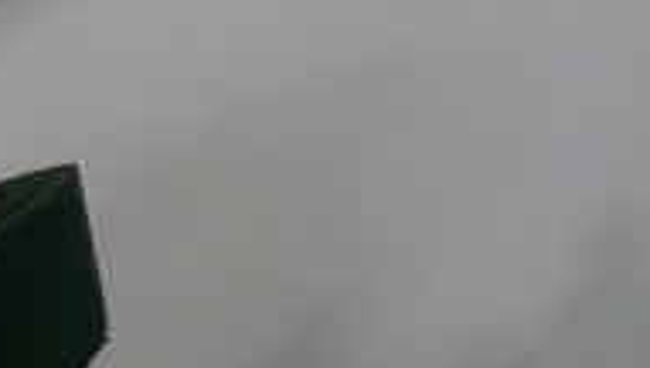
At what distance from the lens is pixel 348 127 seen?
0.16 m

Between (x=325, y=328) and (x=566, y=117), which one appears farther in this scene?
(x=566, y=117)

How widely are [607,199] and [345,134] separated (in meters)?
0.06

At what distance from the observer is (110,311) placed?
0.450 ft

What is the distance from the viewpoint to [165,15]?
17.8 cm

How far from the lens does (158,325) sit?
134 mm

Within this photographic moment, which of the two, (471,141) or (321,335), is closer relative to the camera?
(321,335)

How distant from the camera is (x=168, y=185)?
0.15 m

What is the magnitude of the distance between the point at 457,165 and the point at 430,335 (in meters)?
0.04

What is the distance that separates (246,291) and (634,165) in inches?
3.24

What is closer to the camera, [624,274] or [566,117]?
[624,274]

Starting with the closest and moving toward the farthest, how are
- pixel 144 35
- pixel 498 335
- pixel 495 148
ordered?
pixel 498 335
pixel 495 148
pixel 144 35

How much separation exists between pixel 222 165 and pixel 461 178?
0.05m

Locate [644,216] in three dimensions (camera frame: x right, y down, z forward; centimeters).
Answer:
(6.4, 0.6, 14.0)

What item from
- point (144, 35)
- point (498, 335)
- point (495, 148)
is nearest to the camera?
point (498, 335)

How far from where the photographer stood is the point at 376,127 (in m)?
0.16

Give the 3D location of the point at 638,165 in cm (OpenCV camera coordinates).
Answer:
(6.5, -0.4, 14.7)

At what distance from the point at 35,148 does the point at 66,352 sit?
3.13 inches

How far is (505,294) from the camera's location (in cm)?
13.3

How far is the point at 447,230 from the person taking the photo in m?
0.14

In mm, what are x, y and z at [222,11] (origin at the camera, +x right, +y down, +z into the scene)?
(-23, -40, 178)

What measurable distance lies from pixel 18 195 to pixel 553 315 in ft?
0.30

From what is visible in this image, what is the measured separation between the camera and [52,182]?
0.286ft
